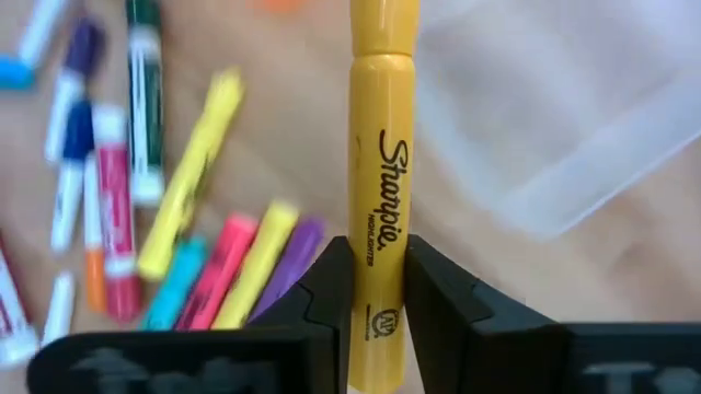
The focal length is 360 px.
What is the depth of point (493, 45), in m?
0.217
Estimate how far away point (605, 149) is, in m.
0.222
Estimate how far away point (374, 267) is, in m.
0.092
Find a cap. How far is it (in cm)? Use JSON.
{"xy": [382, 25], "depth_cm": 8.4}
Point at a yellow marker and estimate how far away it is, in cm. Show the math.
Position in the image: (382, 164)
Opposite edges: (348, 196), (409, 197)
Apparent size = √((409 − 348)² + (197 − 196)²) = 61 px
Actual size ≈ 1.6 cm
Distance from the camera = focal length × actual size ÷ apparent size = 360 × 1.6 ÷ 61 = 9.4 cm
